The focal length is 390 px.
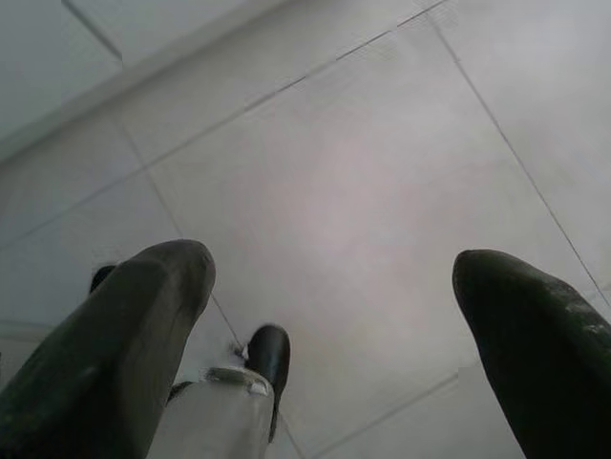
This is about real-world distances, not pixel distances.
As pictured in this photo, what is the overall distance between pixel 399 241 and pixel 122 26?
544mm

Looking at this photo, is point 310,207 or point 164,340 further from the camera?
point 310,207

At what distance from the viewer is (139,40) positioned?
1.978 feet

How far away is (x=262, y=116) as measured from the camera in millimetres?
676

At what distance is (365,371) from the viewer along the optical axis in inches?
25.55

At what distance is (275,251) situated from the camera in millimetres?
658

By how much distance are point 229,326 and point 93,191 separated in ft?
1.094

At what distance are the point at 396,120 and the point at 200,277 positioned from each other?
25.48 inches

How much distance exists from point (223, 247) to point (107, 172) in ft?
0.800

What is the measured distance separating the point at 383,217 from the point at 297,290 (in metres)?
0.193

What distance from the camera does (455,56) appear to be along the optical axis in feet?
2.282

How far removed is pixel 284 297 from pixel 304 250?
0.285 ft

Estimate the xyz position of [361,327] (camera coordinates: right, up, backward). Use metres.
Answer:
(0.094, -0.173, -0.653)

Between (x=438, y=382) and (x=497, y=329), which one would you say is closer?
(x=497, y=329)

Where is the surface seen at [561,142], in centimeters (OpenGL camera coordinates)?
(46.1, 14.8, -69.4)

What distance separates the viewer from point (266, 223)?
2.170ft

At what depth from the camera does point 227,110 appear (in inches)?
26.63

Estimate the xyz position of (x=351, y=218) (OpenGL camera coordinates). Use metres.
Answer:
(0.079, 0.011, -0.666)

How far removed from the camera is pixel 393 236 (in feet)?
2.185

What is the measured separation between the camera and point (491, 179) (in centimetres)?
68.1

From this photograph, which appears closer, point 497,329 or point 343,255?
point 497,329
